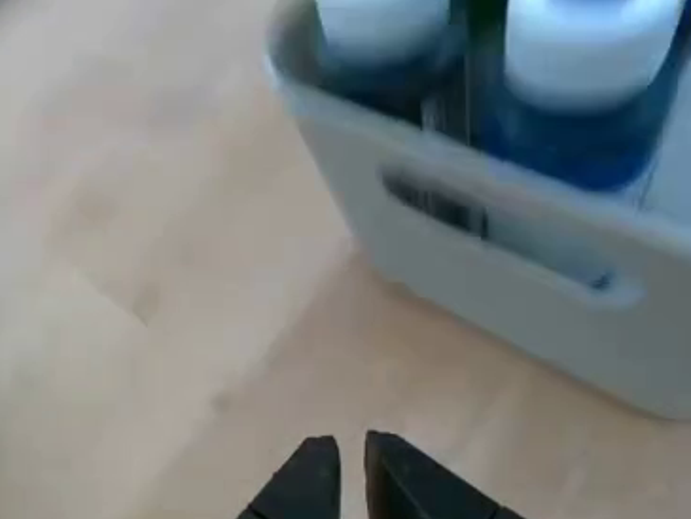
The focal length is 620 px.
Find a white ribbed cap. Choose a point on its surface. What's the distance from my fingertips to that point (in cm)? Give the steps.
Where the fingertips would meet: at (345, 450), depth ≈ 11.0 cm
White ribbed cap: at (379, 25), depth ≈ 12.9 cm
Ahead = object depth - fingertip depth = 12.9 - 11.0 = 1.9 cm
Right of the fingertips ≈ 0.9 cm
Down from the fingertips ≈ -8.6 cm
Total distance = √(ahead² + right² + down²) = √(1.9² + 0.9² + (-8.6)²) = 8.9 cm
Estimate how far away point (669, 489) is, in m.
0.154
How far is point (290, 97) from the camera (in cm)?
13.6
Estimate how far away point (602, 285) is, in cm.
13.1
